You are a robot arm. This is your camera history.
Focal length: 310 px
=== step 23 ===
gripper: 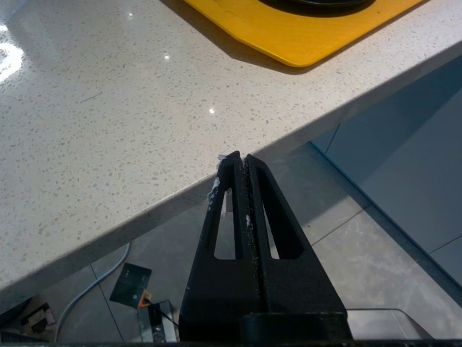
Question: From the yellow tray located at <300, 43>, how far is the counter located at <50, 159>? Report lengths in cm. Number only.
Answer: 31.4

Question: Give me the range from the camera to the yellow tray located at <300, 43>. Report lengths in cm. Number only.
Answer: 38.9

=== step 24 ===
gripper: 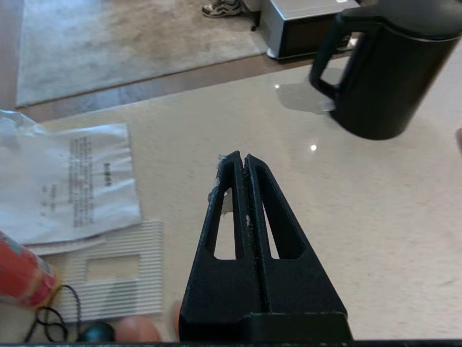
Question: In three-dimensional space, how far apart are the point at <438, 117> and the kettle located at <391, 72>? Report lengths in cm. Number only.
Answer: 20.0

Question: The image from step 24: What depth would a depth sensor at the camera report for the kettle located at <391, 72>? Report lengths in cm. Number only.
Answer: 43.7

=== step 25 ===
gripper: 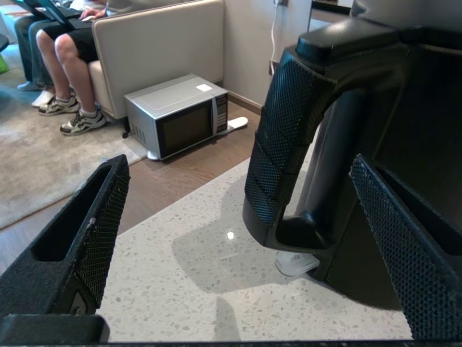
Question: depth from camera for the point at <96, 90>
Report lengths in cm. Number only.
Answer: 171.8

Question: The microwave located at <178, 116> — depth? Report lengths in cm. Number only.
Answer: 154.1

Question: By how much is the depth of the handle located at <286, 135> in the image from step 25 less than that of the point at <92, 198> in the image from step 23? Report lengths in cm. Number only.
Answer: 12.1

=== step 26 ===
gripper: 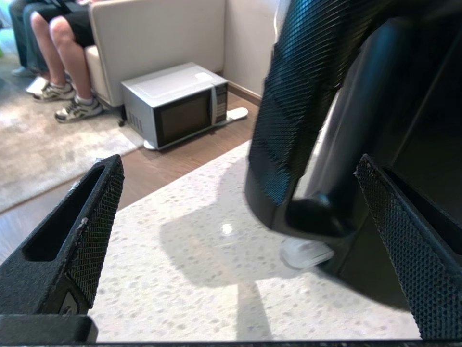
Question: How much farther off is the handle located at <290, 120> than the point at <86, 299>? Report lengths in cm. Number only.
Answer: 4.1

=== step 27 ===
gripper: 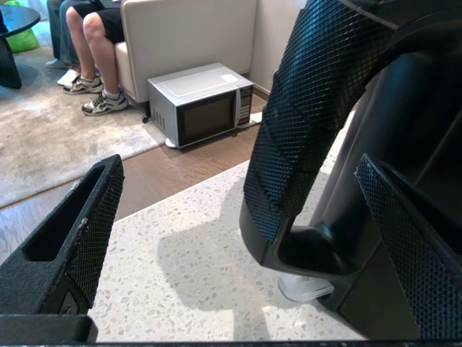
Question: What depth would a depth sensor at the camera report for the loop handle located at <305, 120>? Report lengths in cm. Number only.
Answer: 9.9

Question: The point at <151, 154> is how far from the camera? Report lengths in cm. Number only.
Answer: 157.0

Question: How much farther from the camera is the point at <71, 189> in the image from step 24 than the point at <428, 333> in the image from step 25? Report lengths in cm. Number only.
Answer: 36.4

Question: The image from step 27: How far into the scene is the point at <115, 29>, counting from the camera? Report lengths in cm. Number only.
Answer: 156.4

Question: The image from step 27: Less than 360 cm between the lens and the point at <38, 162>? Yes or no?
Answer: yes

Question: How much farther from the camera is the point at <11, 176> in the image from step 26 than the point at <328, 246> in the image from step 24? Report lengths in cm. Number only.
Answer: 98.8

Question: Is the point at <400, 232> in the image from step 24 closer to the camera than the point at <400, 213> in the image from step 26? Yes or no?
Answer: no

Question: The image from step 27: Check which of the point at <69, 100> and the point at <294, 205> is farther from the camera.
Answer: point at <69, 100>

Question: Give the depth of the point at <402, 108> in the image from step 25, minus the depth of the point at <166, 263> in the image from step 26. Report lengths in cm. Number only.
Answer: -5.5

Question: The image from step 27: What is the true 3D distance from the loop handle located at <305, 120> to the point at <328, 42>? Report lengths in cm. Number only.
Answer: 2.3

